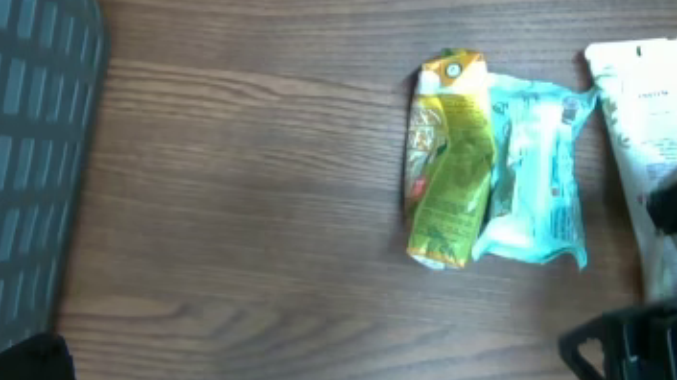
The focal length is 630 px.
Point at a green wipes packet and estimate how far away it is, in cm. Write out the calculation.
Location: (537, 112)
Edge pixels: (529, 261), (544, 83)
Apparent span = √((544 − 529)² + (261 − 83)²) = 179 px
True span ≈ 12.0 cm
Depth = focal length × true span ÷ apparent span = 630 × 12.0 ÷ 179 = 42.2 cm
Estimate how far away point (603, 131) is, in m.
0.440
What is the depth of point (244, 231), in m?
0.431
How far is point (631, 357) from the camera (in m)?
0.294
